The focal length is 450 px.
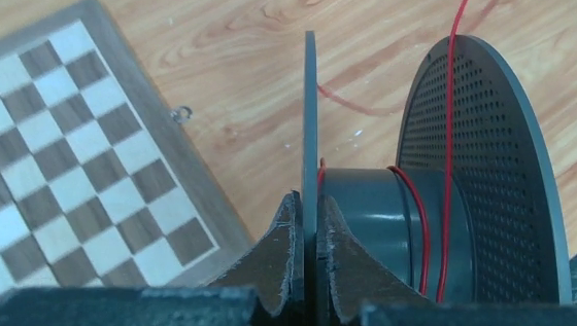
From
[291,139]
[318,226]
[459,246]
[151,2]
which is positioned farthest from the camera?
[151,2]

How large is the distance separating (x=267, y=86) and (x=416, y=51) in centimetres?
15.9

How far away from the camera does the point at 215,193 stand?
0.39m

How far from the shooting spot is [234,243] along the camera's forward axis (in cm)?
38.0

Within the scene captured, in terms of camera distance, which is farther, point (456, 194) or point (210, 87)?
point (210, 87)

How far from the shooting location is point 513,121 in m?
0.13

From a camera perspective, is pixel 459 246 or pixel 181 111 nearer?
pixel 459 246

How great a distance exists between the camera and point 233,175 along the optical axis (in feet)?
1.37

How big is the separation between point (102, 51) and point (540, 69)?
17.28 inches

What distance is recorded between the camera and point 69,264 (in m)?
0.37

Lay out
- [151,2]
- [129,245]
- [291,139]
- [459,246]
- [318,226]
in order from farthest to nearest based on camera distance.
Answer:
[151,2] > [291,139] > [129,245] > [459,246] > [318,226]

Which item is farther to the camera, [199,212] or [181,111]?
[181,111]

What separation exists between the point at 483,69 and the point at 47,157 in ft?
1.20

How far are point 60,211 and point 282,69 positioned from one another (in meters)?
0.24

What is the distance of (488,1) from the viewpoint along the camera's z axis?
0.47 m

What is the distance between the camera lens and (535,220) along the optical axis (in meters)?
0.12

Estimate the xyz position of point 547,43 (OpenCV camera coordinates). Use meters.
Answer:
(0.280, -0.129, 0.459)

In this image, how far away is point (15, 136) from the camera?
1.298 feet

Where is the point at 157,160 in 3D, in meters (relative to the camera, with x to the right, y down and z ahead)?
(-0.113, -0.002, 0.394)

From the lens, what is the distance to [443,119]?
0.18m

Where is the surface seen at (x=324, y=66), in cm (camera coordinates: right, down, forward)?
(3.6, -9.8, 44.5)

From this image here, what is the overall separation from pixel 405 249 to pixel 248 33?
34.2 centimetres

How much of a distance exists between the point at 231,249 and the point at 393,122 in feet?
0.64
